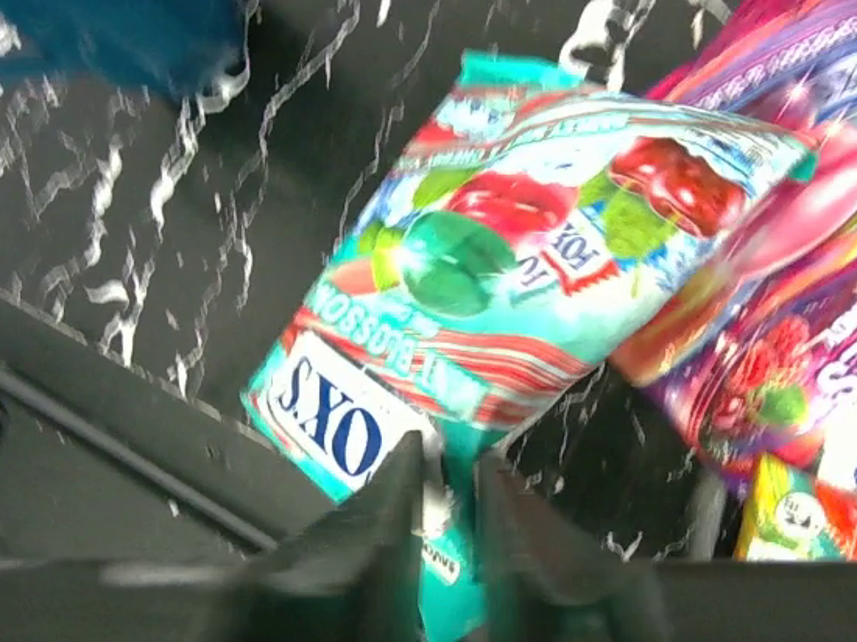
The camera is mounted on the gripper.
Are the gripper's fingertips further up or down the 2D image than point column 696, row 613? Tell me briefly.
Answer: The gripper's fingertips are further up in the 2D image.
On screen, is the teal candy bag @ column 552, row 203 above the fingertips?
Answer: Yes.
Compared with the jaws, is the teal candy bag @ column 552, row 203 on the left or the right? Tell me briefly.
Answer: Going by the photo, right.
